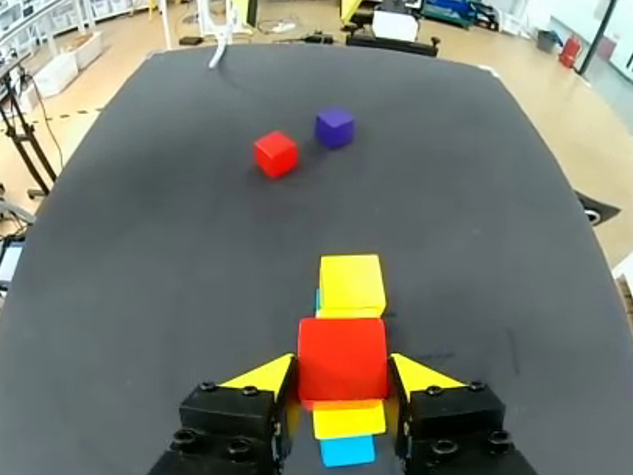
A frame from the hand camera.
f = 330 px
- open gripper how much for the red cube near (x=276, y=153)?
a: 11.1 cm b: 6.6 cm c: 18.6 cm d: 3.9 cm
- d: 3.9 cm
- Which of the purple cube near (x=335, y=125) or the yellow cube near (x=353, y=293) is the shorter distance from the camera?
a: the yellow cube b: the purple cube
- a: the yellow cube
